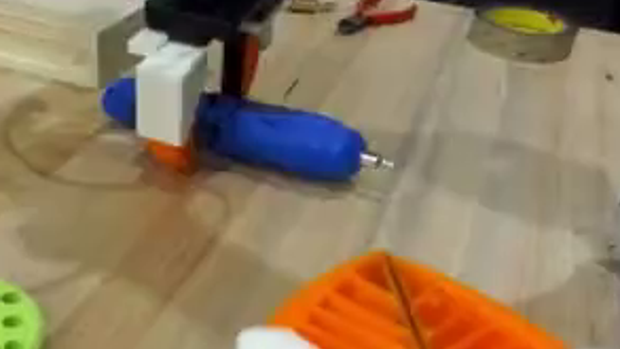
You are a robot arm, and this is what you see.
Of the surface at (138, 295) and the surface at (428, 242), the shallower in depth is the surface at (138, 295).
Of the surface at (235, 153) and the surface at (424, 92), the shallower in depth is the surface at (235, 153).
Of the surface at (60, 56) and the surface at (358, 182), the shallower in depth is the surface at (358, 182).
